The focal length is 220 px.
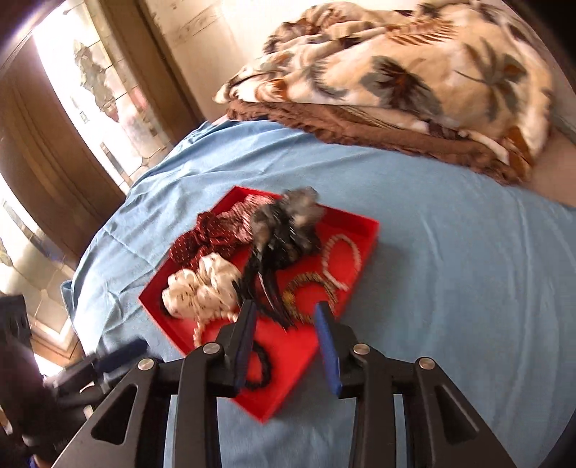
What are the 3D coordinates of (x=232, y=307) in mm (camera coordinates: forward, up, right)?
(238, -66, -58)

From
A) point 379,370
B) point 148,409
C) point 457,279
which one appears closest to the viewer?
point 148,409

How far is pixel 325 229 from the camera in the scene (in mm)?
280

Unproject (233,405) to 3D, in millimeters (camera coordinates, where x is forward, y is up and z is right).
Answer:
(180, -159, -52)

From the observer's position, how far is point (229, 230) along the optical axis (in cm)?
29.2

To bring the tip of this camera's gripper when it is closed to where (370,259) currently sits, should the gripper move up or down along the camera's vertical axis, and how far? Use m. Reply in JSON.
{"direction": "up", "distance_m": 0.024}

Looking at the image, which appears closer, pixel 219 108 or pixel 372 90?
pixel 372 90

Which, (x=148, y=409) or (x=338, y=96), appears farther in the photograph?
(x=338, y=96)

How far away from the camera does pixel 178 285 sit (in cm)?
23.3

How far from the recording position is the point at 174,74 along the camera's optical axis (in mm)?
751

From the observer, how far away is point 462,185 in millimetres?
263

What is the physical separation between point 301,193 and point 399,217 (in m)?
0.136

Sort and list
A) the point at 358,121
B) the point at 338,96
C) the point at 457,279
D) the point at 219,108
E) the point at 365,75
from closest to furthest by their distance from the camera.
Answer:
the point at 457,279 → the point at 365,75 → the point at 338,96 → the point at 358,121 → the point at 219,108

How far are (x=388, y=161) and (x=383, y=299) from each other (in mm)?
261

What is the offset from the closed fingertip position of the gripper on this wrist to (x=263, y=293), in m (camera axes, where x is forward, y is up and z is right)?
(0.097, -0.010, -0.023)

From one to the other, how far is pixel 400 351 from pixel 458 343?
0.217ft

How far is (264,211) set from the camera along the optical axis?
0.269m

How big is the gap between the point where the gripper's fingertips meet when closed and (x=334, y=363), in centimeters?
5.8

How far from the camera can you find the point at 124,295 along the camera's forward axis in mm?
304

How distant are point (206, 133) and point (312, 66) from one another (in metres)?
0.396

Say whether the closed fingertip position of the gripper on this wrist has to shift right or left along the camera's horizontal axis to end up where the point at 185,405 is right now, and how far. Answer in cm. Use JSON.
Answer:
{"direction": "left", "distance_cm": 3.0}

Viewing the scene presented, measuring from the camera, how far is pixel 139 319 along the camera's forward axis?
10.63 inches

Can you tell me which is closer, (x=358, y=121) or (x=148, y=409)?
(x=148, y=409)

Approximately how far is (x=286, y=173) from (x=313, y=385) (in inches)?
12.90

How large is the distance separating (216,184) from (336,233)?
279 millimetres

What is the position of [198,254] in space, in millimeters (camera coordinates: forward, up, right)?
(276, -7, -113)

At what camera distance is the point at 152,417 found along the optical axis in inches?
1.76
